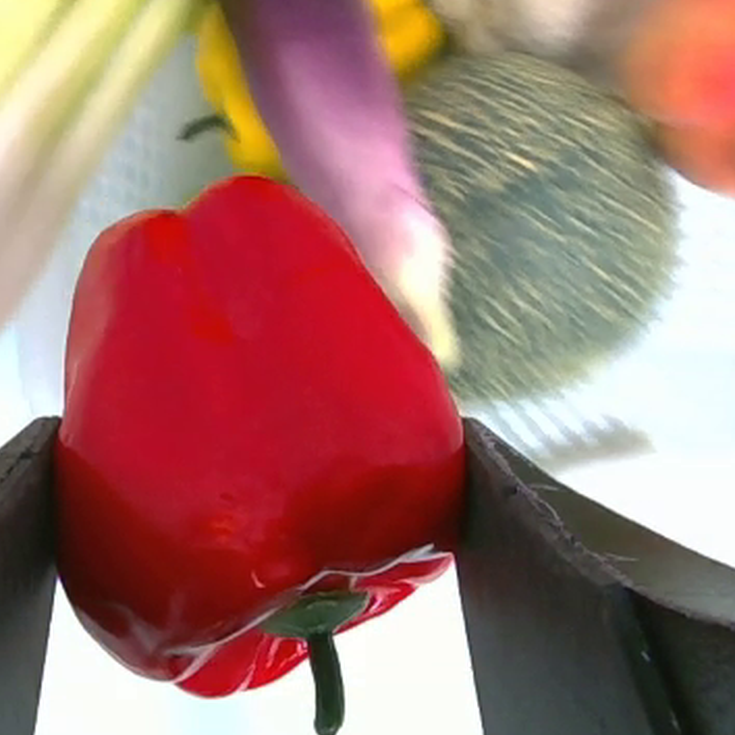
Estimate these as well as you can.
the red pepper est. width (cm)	6.3
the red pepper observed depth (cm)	11.4
